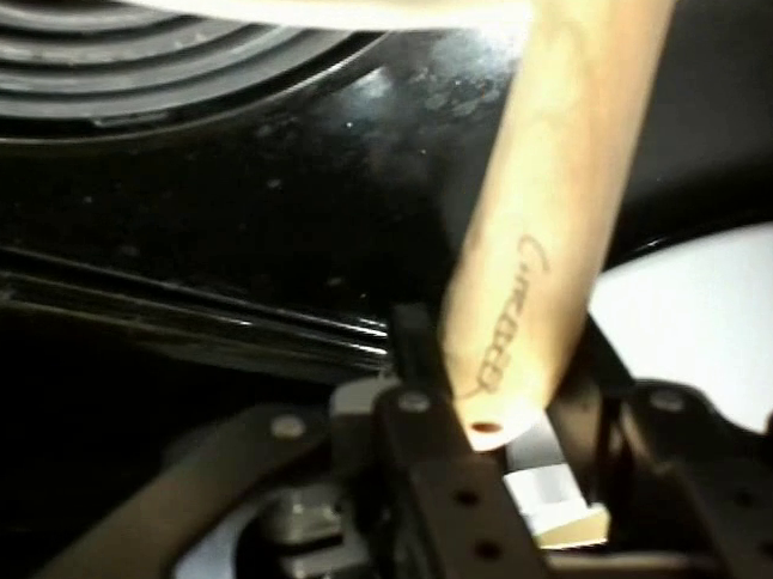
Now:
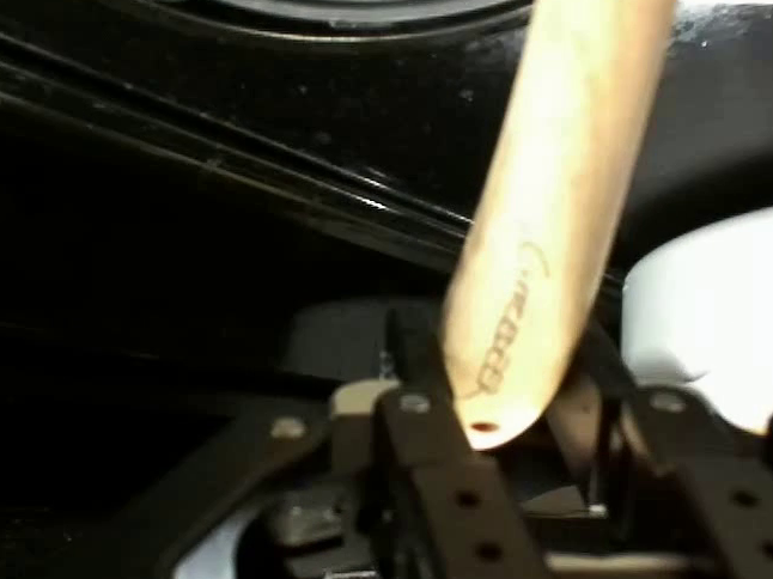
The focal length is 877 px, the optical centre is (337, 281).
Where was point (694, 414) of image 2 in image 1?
on the gripper
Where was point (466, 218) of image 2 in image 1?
[317, 317]
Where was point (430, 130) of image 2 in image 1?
[248, 229]
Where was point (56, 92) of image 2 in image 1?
out of view
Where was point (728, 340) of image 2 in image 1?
hidden
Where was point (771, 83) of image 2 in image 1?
hidden
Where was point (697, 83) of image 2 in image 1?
hidden
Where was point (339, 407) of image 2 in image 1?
on the gripper
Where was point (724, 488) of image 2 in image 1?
on the gripper
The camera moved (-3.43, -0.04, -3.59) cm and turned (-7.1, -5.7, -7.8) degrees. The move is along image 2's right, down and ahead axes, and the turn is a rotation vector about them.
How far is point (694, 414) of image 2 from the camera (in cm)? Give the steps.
Same point in image 1: it moves with the camera, so can't triangulate
Estimated depth: about 12.5 cm
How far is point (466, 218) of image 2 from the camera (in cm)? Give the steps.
Same point in image 1: (317, 317)
Lens distortion: small
Corrected for the turn = (317, 317) rotated by (7.1, 5.7, 7.8) degrees = (407, 211)
Shift in x = 407 - 466 = -59 px
Pixels from centre = 407 - 337 = 70 px
Depth = (focal length * move right - pixels from centre * move ahead) / shift = (877 * (-3.43) - 70 * (-3.59)) / (-59) = (-3008.11 - (-251.3)) / (-59) = -2756.81 / (-59) = 46.7 cm
